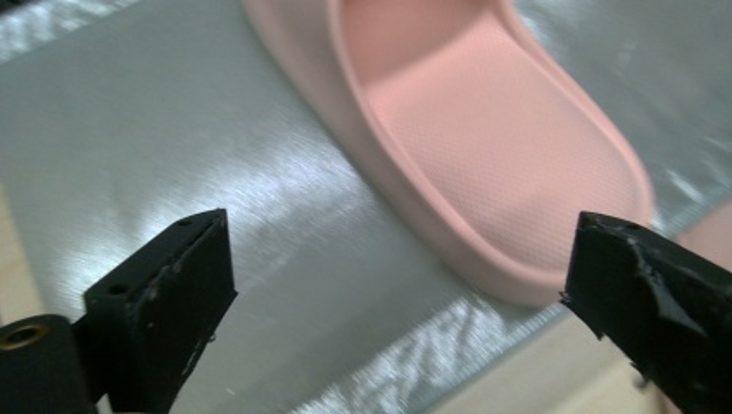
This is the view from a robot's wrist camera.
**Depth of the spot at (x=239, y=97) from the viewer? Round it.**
approximately 7 inches

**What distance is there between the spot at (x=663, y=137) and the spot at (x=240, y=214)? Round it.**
approximately 8 inches

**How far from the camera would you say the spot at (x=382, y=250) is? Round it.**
approximately 7 inches

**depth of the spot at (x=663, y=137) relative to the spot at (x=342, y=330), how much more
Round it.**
approximately 1 inch

